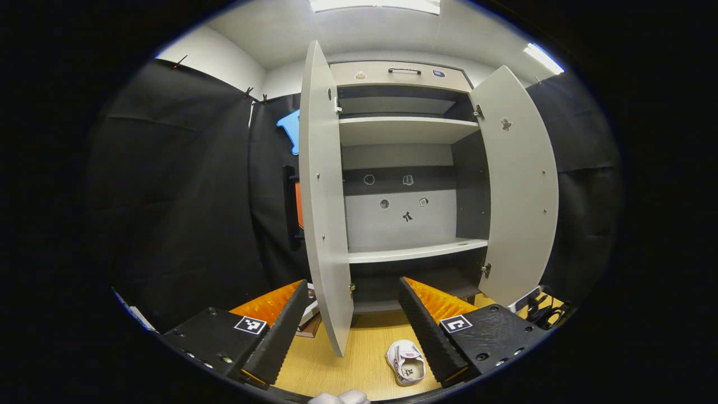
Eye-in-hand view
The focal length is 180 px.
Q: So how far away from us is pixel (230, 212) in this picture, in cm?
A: 77.9
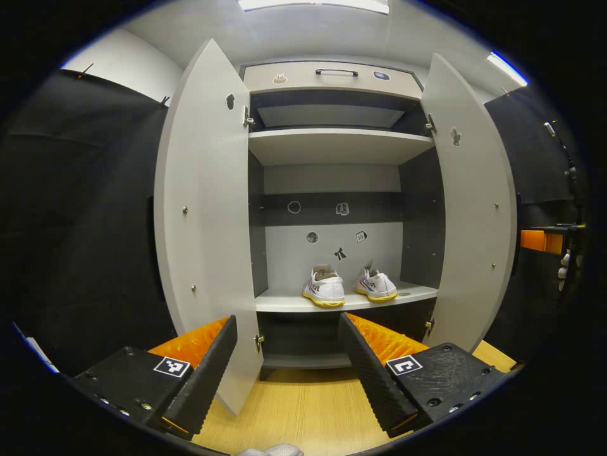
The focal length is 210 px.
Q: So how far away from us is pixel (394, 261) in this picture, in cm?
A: 64.7
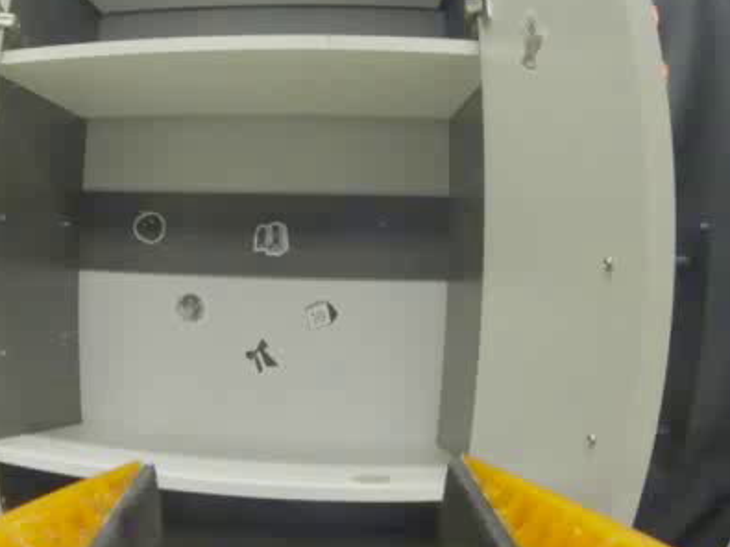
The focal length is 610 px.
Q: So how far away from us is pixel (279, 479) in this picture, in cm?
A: 51.2
